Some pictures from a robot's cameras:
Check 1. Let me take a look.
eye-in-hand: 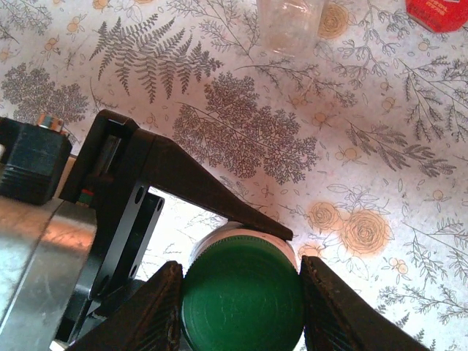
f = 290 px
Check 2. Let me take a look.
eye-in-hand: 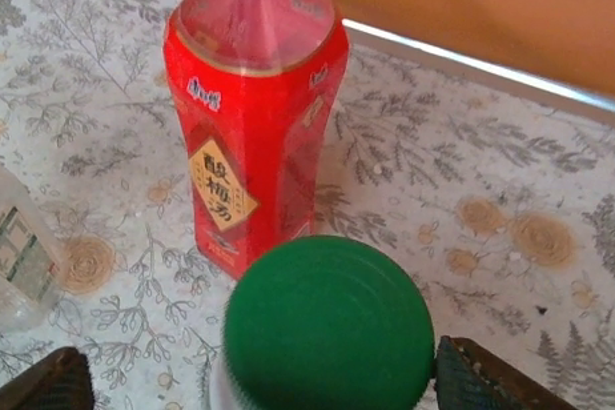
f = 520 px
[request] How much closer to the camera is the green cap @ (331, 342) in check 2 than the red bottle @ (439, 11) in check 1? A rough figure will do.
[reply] 6 inches
